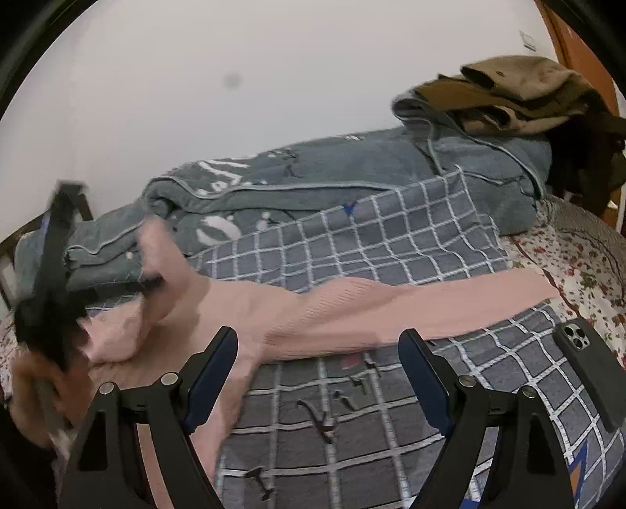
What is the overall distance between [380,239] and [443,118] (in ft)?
0.92

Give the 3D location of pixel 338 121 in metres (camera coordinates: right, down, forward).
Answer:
(0.064, -0.457, 0.666)

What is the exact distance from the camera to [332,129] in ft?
2.23

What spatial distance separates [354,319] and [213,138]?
31.41 inches

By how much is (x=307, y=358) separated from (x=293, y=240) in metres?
0.23

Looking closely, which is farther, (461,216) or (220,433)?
(461,216)

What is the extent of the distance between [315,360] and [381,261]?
18.2cm

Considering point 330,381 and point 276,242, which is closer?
point 330,381

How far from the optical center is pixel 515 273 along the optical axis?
25.2 cm

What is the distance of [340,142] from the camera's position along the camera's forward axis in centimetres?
57.1

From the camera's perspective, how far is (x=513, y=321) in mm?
189

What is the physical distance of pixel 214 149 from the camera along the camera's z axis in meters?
0.72

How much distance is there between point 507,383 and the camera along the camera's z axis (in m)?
0.13

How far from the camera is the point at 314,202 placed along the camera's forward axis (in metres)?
0.42

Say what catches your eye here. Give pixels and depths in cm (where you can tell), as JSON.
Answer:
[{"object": "pink ribbed sweater", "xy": [321, 313], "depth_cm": 23.7}, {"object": "grey quilt", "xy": [313, 184], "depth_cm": 41.6}, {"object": "grey checked blanket", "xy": [376, 243], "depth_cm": 37.9}, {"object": "dark phone", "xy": [587, 372]}, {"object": "floral sheet", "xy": [583, 266]}]

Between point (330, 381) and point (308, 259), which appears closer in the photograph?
point (330, 381)

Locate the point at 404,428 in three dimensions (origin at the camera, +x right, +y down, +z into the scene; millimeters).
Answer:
(59, 111, 130)

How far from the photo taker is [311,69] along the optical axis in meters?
0.58
